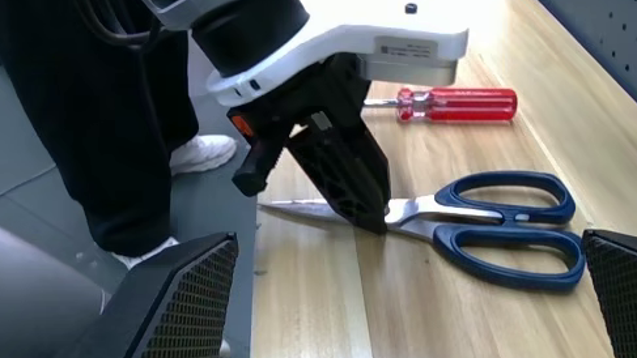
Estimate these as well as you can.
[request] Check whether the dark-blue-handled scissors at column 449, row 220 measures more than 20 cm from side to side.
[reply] No.
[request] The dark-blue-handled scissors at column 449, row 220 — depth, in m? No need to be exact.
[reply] 0.29 m.
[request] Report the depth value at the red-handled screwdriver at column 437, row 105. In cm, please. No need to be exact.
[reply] 36 cm.
